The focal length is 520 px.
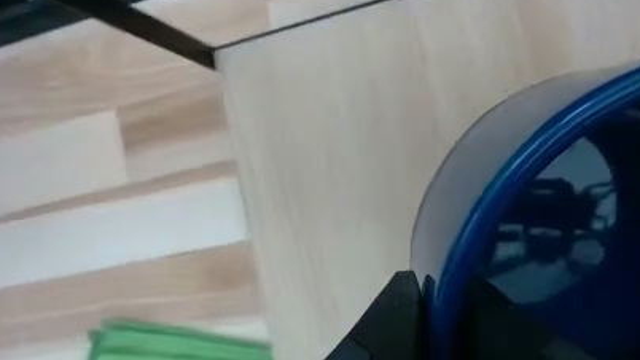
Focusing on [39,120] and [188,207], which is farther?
[39,120]

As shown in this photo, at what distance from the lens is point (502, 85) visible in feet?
0.640

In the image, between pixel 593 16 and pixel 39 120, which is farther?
pixel 39 120

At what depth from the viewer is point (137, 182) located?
0.307 metres

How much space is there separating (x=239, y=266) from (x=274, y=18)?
0.439 ft

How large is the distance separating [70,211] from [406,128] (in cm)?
21.8

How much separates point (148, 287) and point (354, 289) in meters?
0.142

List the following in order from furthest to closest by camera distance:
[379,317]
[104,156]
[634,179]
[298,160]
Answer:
[104,156]
[298,160]
[634,179]
[379,317]

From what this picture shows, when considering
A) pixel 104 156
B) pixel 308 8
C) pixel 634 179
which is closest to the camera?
pixel 634 179

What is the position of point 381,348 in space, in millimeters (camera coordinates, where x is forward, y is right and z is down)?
(70, 9, 23)

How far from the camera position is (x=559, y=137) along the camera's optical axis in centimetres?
7.3

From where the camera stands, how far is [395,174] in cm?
20.8

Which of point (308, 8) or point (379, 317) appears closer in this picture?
point (379, 317)

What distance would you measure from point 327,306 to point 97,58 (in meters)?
0.210

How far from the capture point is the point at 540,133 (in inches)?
2.91

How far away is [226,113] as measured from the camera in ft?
0.782

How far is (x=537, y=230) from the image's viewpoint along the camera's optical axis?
14.0 centimetres

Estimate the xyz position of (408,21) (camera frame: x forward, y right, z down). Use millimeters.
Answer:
(210, 36, -64)

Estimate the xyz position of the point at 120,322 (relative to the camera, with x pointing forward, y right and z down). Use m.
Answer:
(0.303, -0.112, 0.081)

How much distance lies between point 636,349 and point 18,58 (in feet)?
1.200

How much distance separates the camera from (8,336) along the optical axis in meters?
0.335

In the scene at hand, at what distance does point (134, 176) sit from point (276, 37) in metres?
0.130

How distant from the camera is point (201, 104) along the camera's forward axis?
0.967ft
